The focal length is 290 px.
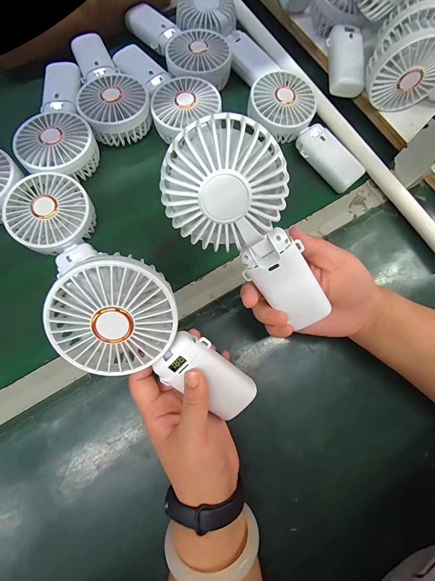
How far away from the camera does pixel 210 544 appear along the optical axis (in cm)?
22.2

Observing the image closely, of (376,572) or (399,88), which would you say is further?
(399,88)

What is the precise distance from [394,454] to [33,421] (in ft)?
1.195

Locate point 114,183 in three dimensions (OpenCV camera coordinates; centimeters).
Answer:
(-13.0, -13.5, 36.3)

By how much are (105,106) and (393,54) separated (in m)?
0.336

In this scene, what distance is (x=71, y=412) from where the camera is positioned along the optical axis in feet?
0.937

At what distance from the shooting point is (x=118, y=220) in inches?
14.20

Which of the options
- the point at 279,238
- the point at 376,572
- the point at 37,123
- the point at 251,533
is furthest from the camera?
the point at 37,123

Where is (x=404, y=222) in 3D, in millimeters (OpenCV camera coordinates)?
(238, -87, 367)

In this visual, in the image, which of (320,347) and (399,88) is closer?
(320,347)

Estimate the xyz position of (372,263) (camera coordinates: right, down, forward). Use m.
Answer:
(0.189, -0.033, 0.352)

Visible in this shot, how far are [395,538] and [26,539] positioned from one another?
343 mm

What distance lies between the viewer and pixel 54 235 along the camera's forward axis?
305 mm

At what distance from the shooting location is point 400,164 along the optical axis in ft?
1.165

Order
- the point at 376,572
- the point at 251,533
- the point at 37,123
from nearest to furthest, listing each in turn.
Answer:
the point at 251,533 < the point at 376,572 < the point at 37,123

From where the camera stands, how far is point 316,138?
1.224 ft

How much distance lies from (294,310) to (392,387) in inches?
6.76

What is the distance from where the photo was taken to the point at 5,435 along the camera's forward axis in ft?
0.891

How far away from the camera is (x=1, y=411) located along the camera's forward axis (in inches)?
11.11

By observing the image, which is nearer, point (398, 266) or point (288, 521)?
point (288, 521)

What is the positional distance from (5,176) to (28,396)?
235 millimetres

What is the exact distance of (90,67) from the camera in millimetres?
381

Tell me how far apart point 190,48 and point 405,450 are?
542 mm
